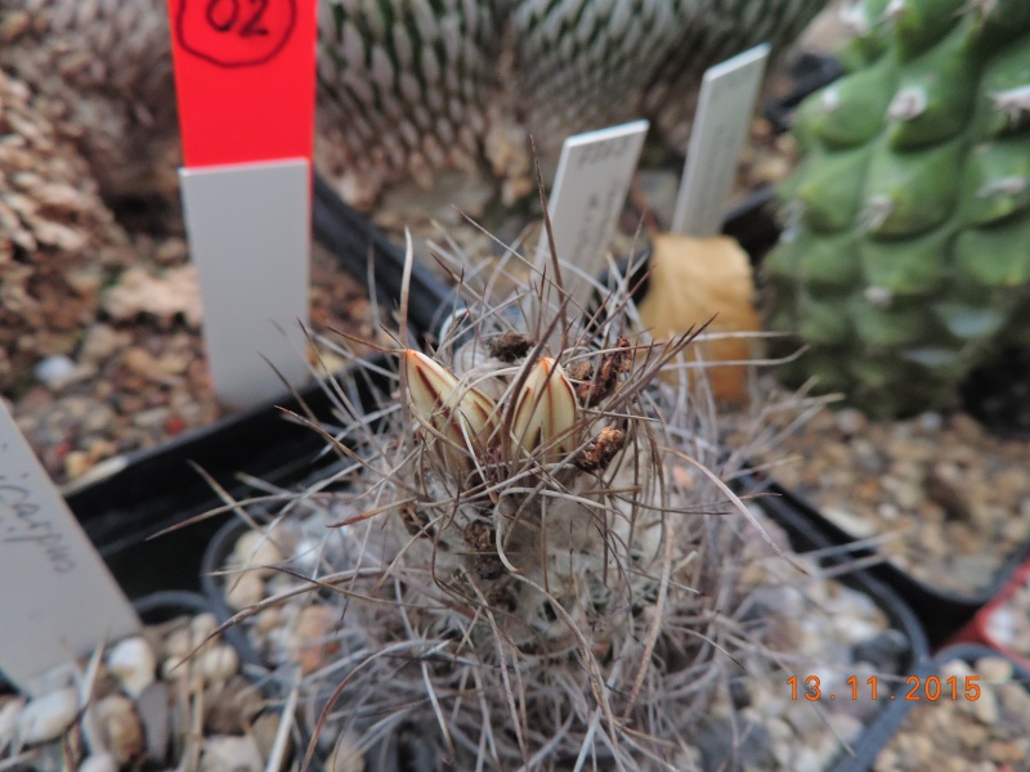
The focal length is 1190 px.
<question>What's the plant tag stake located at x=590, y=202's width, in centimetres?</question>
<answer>1.3 cm</answer>
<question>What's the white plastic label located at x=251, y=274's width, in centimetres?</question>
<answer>1.9 cm</answer>
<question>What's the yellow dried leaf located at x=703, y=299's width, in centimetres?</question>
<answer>2.4 cm</answer>
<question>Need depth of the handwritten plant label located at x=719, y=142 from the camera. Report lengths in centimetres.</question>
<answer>24.2 cm</answer>
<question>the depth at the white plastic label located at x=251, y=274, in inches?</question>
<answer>8.2 in</answer>
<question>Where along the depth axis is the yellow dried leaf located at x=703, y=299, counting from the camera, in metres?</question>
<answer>0.240 m</answer>
